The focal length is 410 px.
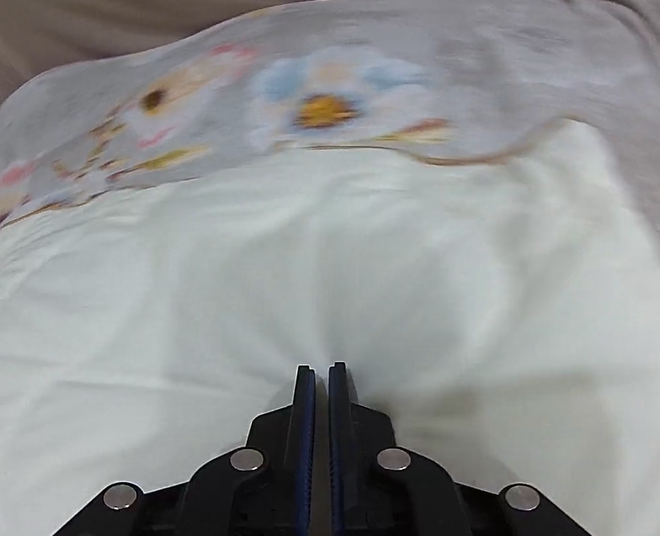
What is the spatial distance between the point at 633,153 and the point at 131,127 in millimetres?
484

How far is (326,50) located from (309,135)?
132 millimetres

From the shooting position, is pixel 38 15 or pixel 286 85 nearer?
pixel 286 85

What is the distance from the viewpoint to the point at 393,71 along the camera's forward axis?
0.345 metres

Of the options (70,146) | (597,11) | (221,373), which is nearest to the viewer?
(221,373)

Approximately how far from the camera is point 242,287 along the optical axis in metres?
0.163

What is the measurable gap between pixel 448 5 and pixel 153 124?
0.365 m

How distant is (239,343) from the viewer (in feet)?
0.494

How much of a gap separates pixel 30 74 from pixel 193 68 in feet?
1.319

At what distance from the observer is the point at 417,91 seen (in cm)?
32.2

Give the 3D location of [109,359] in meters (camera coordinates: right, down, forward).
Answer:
(-0.095, 0.039, 0.155)

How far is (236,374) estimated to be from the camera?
0.471ft

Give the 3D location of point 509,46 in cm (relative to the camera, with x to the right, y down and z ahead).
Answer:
(17.4, -21.7, 33.0)

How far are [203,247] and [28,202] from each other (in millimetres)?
364

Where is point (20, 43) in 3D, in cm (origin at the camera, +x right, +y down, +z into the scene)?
(-51.8, -38.4, 46.4)

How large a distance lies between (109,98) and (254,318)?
1.624ft

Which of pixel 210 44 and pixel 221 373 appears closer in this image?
pixel 221 373

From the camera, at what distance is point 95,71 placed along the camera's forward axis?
0.521 m

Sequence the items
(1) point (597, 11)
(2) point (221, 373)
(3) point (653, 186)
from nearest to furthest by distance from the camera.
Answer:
(2) point (221, 373), (3) point (653, 186), (1) point (597, 11)

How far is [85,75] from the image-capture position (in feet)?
1.698

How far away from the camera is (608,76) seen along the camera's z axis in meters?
0.285

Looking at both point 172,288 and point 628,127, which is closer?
point 172,288

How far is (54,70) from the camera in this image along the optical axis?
20.68 inches
